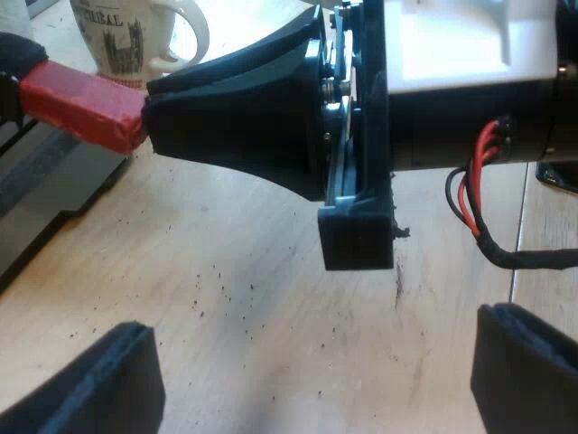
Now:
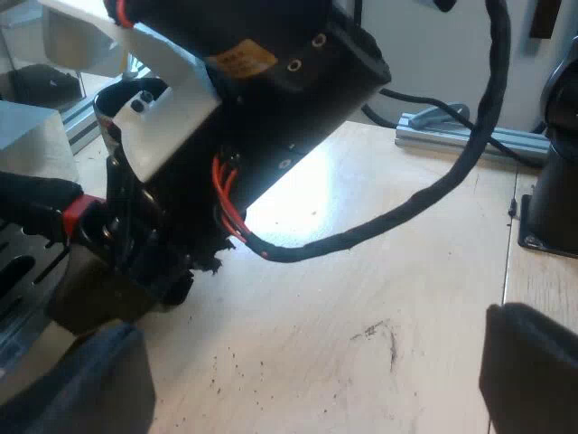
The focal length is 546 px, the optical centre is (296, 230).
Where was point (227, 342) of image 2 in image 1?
[212, 259]
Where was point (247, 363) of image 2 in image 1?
[234, 284]
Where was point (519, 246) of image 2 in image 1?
[537, 179]
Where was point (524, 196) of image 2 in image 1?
hidden
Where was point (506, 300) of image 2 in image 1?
[521, 239]
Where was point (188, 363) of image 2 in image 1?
[166, 280]
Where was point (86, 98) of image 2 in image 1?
out of view
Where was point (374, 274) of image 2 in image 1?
hidden
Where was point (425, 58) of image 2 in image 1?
out of view
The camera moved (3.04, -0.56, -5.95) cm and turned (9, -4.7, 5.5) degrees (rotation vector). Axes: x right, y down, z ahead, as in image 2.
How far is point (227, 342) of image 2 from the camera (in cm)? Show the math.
In image 1: (212, 259)
Lens distortion: small
Corrected for the turn = (212, 259) rotated by (-9, 4.7, -5.5) degrees = (263, 352)
Shift in x = 263 − 227 = 36 px
Pixels from centre = 263 − 296 = -33 px
Depth = (focal length × move right − pixels from centre × move ahead) / shift = (546 × 3.04 − (-33) × (-5.95)) / 36 = (1659.84 − 196.35) / 36 = 1463.49 / 36 = 40.7 cm
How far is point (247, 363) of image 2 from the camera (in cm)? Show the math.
In image 1: (234, 284)
Lens distortion: small
Corrected for the turn = (234, 284) rotated by (-9, 4.7, -5.5) degrees = (288, 376)
Shift in x = 288 − 247 = 41 px
Pixels from centre = 288 − 296 = -8 px
Depth = (focal length × move right − pixels from centre × move ahead) / shift = (546 × 3.04 − (-8) × (-5.95)) / 41 = (1659.84 − 47.6) / 41 = 1612.24 / 41 = 39.3 cm
